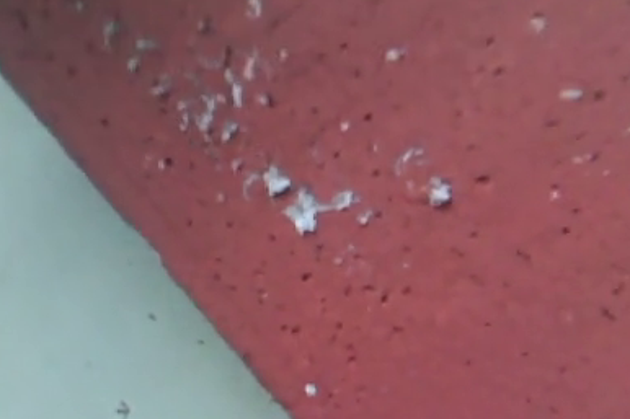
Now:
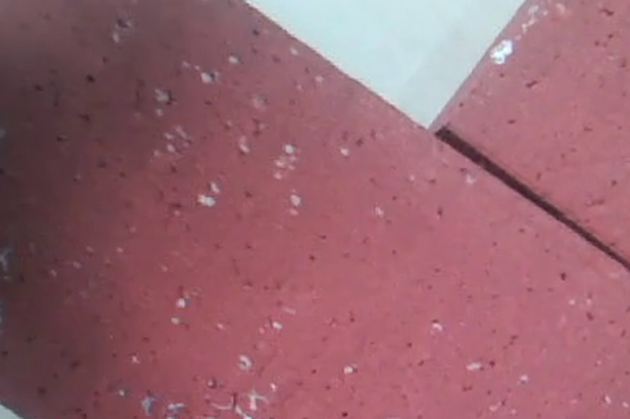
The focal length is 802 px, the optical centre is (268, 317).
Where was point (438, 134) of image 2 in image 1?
out of view
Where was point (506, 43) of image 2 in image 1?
out of view
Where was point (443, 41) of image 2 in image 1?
out of view
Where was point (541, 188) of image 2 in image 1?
out of view
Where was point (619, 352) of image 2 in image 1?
out of view
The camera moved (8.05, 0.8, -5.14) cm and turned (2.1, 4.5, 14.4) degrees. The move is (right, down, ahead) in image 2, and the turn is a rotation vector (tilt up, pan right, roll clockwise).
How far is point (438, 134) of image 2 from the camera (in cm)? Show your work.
In image 1: out of view, so can't triangulate
Depth by eye ≈ 21.0 cm
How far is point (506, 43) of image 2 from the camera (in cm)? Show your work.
In image 1: out of view, so can't triangulate
Depth by eye ≈ 20.8 cm
